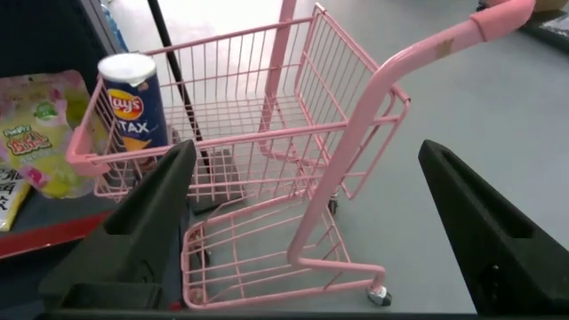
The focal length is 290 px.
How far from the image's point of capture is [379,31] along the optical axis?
2.402 metres

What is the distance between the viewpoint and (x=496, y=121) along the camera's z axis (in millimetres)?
1569

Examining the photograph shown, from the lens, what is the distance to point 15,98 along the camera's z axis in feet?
1.859

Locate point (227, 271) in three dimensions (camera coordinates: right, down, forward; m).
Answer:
(-0.169, 0.349, 0.923)

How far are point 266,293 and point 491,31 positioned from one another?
86.0 cm

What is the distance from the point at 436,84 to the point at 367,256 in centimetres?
129.9

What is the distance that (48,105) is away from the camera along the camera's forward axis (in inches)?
20.17

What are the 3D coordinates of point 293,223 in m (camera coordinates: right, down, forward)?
(0.049, 0.233, 1.092)

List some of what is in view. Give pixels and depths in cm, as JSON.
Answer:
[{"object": "wheel", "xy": [379, 294], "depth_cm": 90.3}]

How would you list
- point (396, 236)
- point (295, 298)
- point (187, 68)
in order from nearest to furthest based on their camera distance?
point (295, 298) → point (396, 236) → point (187, 68)

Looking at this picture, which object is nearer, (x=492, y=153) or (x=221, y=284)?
(x=221, y=284)

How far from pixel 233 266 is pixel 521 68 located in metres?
2.239

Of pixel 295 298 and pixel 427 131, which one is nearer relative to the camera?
pixel 295 298

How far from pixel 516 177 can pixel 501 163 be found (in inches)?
3.52

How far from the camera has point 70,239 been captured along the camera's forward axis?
59.0 centimetres

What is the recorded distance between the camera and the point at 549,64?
195.1 centimetres

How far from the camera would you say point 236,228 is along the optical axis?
3.456ft

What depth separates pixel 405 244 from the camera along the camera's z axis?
3.551 feet
